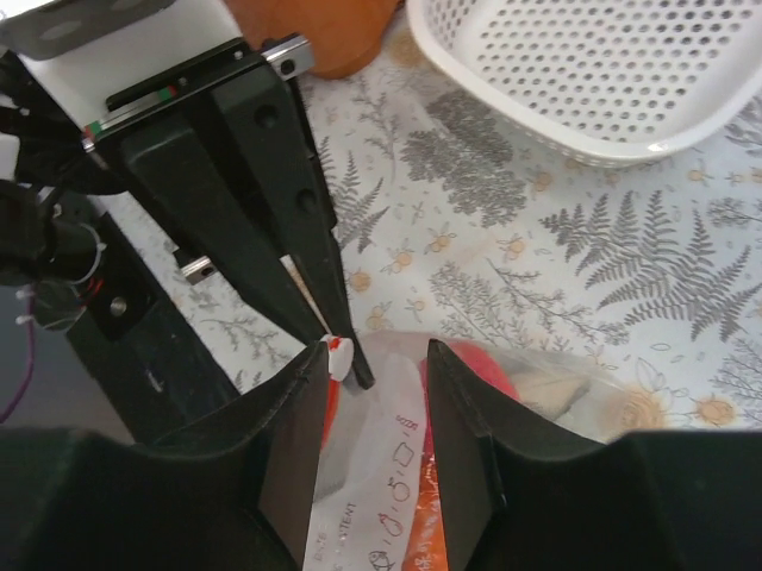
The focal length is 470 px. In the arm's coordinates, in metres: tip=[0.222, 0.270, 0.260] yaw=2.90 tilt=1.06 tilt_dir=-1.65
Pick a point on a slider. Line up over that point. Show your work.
Slider: at (338, 358)
Spot straight below the gripper: (468, 362)
Error right in the image: about -0.021 m
Error up in the image: about -0.001 m
Image right, in the arm's axes = (cos(yaw), sin(yaw)) = (cos(2.90), sin(2.90)) = (-0.971, 0.239)
Image up, in the arm's axes = (-sin(yaw), cos(yaw)) = (-0.239, -0.971)
Move = error right * image right + error up * image up = -0.021 * (-0.971, 0.239) + (-0.001) * (-0.239, -0.971) = (0.021, -0.004) m
Goal = tip + move = (0.222, 0.270) + (0.021, -0.004) = (0.243, 0.266) m
Distance to move = sqrt(0.021^2 + (-0.004)^2) = 0.021 m
Lined up before the move (within 0.02 m)? 0.021 >= 0.02, so no
